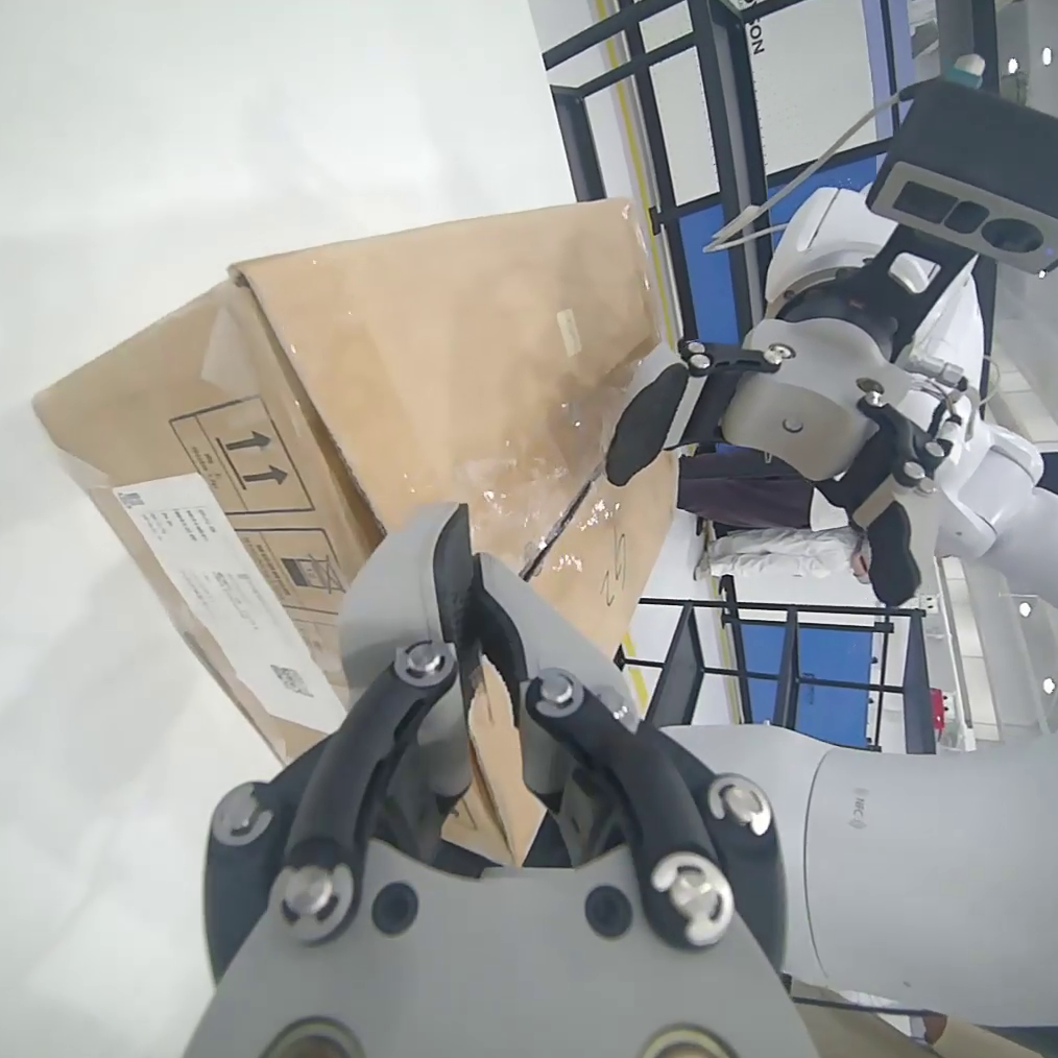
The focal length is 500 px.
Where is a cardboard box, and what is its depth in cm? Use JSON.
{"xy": [254, 442], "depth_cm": 13.6}
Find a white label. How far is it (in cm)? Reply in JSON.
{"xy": [179, 519], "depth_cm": 18.2}
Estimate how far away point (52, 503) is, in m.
0.20
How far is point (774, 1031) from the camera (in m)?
0.05
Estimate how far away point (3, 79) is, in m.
0.17
